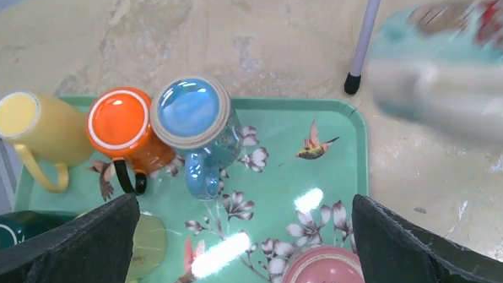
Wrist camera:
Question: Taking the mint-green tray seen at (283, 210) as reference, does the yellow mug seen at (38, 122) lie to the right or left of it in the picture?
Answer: left

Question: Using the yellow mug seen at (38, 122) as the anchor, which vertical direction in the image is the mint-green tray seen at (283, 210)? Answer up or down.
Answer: down

